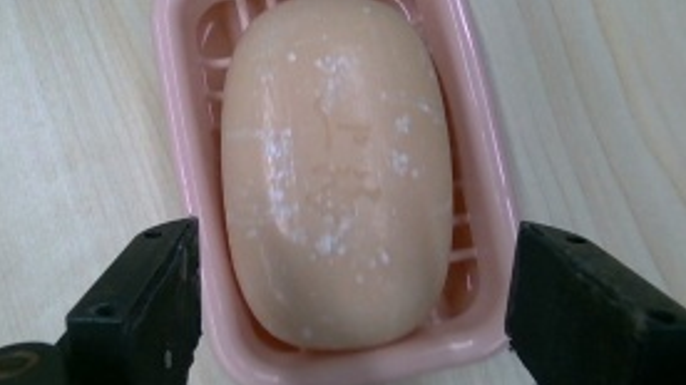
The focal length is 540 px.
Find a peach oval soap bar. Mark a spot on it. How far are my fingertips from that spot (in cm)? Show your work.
Where the fingertips would meet: pixel (345, 247), depth ≈ 11.2 cm
Peach oval soap bar: pixel (336, 177), depth ≈ 12.7 cm
Forward = object depth − fingertip depth = 12.7 − 11.2 = 1.5 cm
Right of the fingertips ≈ -0.1 cm
Down from the fingertips ≈ -1.5 cm
Total distance = √(forward² + right² + down²) = √(1.5² + (-0.1)² + (-1.5)²) = 2.1 cm
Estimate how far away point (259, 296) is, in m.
0.133
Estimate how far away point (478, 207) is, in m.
0.147
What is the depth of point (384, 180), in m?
0.128
